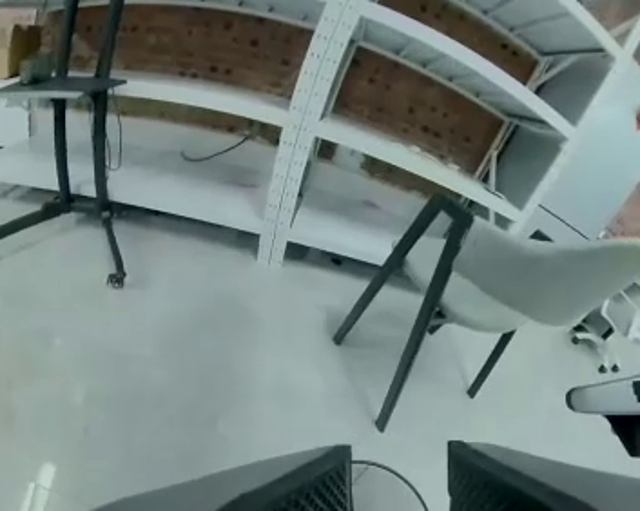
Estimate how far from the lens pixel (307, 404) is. about 0.699 m
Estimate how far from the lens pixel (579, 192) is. about 0.912 m
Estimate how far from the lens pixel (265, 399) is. about 0.690 m
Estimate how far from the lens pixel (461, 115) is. about 1.383 m
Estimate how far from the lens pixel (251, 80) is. about 1.431 m
